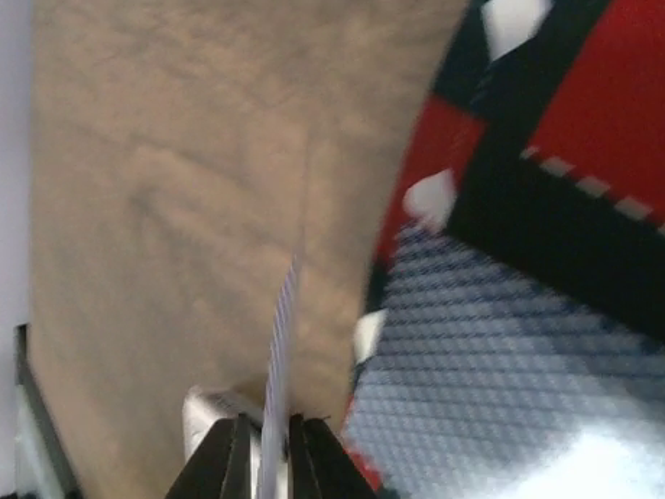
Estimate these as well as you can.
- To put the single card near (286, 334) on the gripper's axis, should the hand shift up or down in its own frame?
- It's down in the gripper's frame.
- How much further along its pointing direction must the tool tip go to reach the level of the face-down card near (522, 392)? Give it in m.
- The face-down card near (522, 392): 0.013 m.
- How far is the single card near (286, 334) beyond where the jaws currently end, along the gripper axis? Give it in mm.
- Approx. 82 mm.
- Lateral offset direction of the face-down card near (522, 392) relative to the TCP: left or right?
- Right.
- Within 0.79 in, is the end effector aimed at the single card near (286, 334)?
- no
